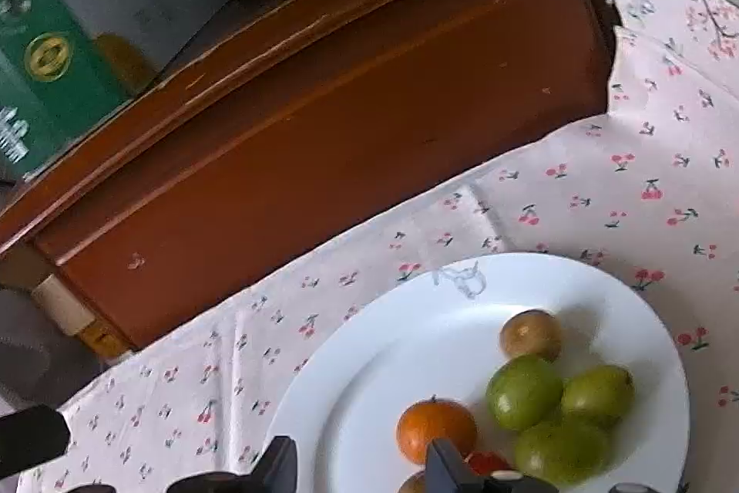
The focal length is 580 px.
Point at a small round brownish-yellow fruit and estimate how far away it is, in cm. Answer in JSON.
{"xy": [532, 331], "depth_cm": 23.7}
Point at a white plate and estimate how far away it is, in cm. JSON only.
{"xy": [425, 338], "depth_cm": 29.9}
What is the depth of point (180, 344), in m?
0.425
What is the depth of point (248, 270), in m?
0.418
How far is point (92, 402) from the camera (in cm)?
43.9
